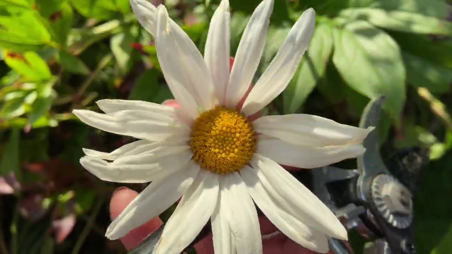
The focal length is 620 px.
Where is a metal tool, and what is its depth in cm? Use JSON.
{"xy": [374, 193], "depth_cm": 22.5}
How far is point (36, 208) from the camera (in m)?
0.313
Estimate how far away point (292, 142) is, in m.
0.223
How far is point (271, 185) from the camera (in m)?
0.224
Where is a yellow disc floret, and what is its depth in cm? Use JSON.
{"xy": [222, 140], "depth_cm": 22.6}
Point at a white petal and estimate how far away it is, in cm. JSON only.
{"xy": [309, 130], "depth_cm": 21.5}
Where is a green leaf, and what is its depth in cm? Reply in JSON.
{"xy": [370, 64], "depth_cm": 25.7}
